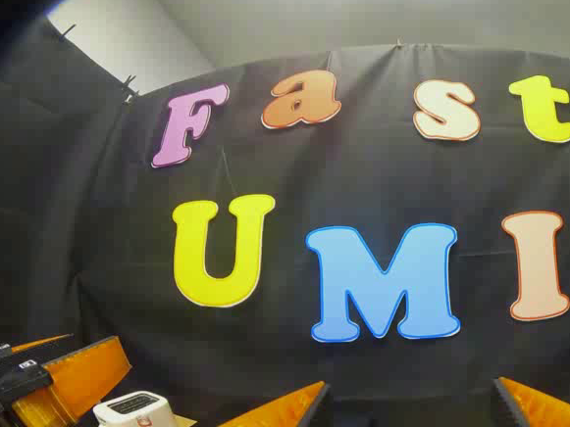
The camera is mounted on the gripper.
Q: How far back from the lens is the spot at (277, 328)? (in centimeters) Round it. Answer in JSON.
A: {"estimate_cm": 73}
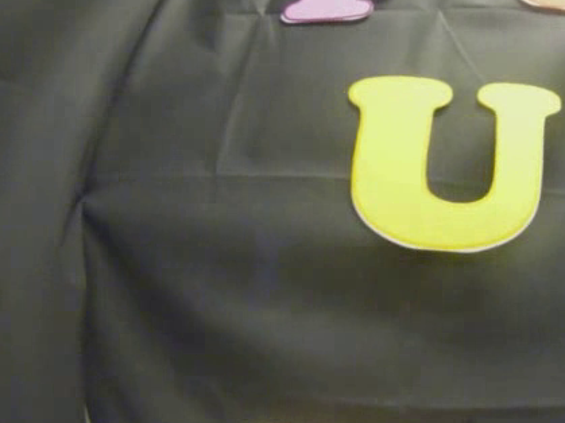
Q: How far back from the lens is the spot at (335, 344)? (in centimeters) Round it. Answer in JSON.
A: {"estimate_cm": 66}
